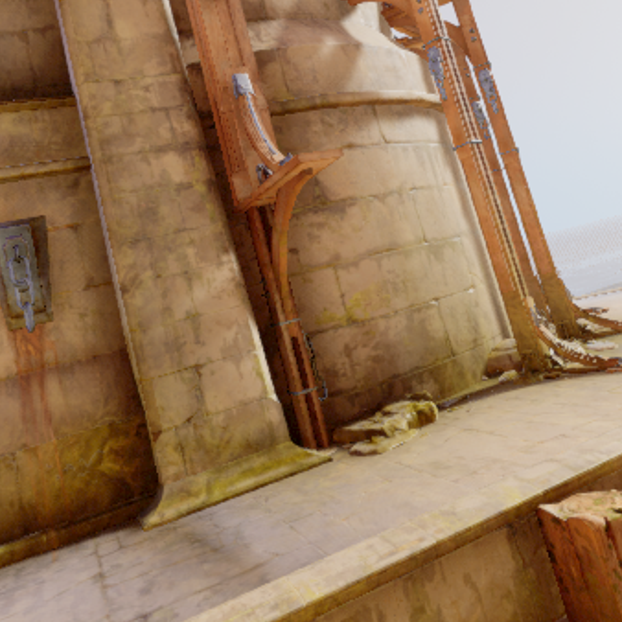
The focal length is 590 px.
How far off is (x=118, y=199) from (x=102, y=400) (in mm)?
1736

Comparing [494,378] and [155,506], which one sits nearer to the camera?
[155,506]

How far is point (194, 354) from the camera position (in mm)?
5150

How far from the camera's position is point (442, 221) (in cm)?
682

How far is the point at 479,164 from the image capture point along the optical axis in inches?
246

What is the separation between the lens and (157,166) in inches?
209

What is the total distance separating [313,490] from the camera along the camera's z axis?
4607mm

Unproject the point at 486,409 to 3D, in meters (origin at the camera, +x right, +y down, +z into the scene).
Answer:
(1.56, 0.82, 5.61)

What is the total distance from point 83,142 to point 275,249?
2151mm

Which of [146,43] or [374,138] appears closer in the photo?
[146,43]

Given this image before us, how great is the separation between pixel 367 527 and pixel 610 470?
149 cm

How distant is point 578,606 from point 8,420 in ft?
13.6

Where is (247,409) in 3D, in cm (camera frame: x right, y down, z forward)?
(-56, 80, 524)

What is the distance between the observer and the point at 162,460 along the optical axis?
4.93 metres

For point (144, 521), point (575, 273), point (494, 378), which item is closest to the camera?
point (144, 521)

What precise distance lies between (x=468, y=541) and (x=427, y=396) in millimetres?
2821

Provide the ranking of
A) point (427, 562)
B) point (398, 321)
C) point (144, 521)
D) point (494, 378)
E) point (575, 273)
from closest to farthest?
point (427, 562)
point (144, 521)
point (398, 321)
point (494, 378)
point (575, 273)

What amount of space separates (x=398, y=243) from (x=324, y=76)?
6.53 feet

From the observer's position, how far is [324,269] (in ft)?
19.6

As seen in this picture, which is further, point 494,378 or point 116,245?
point 494,378

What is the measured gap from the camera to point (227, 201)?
229 inches

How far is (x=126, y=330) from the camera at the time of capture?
5.27 m

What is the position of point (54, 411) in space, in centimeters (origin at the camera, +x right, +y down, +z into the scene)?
(-214, 80, 501)
